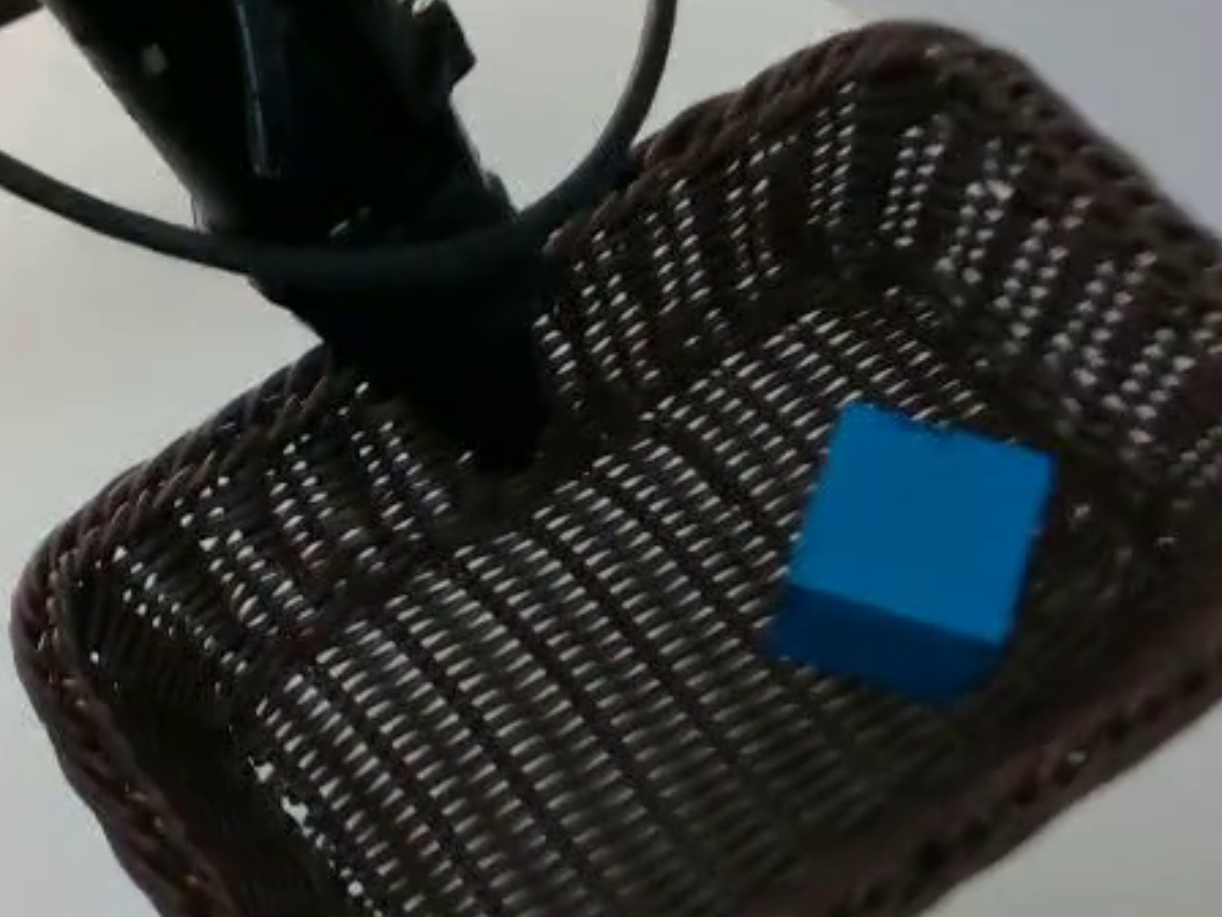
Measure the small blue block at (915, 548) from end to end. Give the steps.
Actual size ≈ 6.7 cm
Endpoints: (875, 683), (950, 432)
Apparent size = sqrt((950 - 875)^2 + (683 - 432)^2) = 262 px
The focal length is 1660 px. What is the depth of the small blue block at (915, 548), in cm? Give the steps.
Depth = focal length * actual size / apparent size = 1660 * 6.7 / 262 = 42.5 cm
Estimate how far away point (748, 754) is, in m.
0.46
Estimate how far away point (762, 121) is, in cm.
51.1
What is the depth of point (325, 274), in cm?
36.1
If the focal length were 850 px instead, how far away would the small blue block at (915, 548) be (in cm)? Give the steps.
Depth = focal length * actual size / apparent size = 850 * 6.7 / 262 = 21.7 cm
